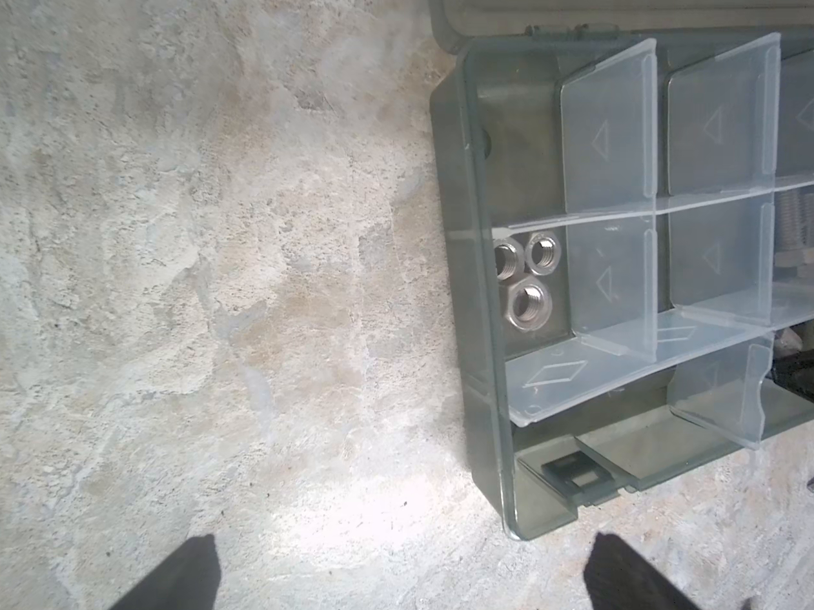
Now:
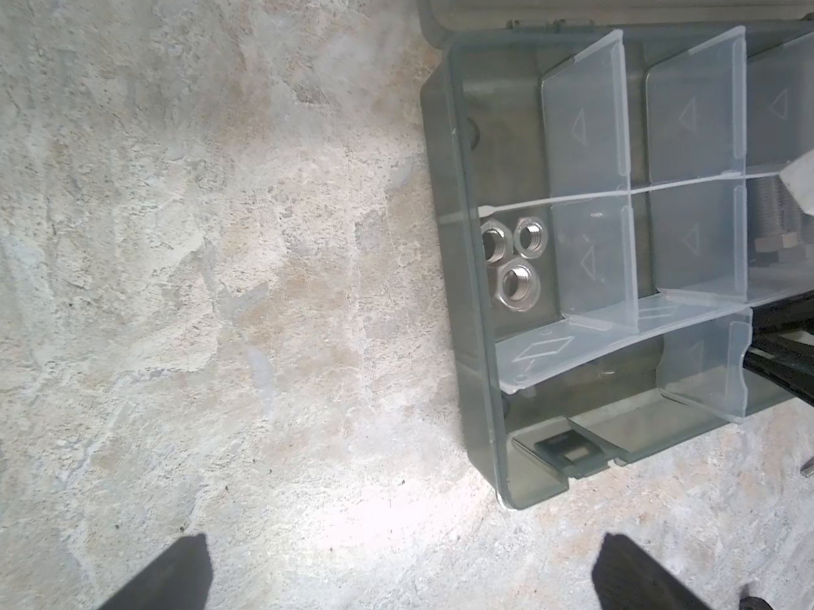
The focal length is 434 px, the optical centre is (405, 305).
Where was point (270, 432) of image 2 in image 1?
[268, 455]
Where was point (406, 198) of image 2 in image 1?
[413, 211]
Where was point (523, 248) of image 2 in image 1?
[535, 264]
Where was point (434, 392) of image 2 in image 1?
[439, 411]
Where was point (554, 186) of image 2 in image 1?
[569, 198]
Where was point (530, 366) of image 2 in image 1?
[542, 395]
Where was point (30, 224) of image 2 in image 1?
[11, 240]
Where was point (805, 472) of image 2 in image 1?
[811, 487]
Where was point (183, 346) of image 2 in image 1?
[176, 367]
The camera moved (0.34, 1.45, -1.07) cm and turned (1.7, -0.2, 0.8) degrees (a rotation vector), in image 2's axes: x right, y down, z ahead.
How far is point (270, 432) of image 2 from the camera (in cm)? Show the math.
In image 1: (268, 455)
Lens distortion: small, but non-square pixels can throw off triangulation
Estimated depth ≈ 21.3 cm
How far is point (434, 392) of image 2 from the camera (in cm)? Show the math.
In image 1: (439, 411)
Lens distortion: small
Without the rotation = (439, 411) rotated by (-1.7, 0.2, -0.8) degrees = (442, 424)
Shift in y = 424 - 392 = 32 px
Pixels from centre = 424 - 305 = 119 px
Depth = (focal length · move down - pixels from centre · move ahead) / shift = (434 · 1.45 - 119 · (-1.07)) / 32 = (629.3 - (-127.33)) / 32 = 756.63 / 32 = 23.6 cm
